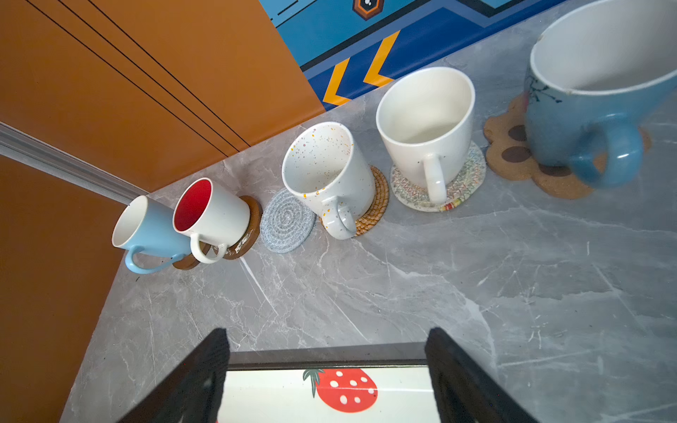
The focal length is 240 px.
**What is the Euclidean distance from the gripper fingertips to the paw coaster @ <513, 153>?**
Approximately 27.4 cm.

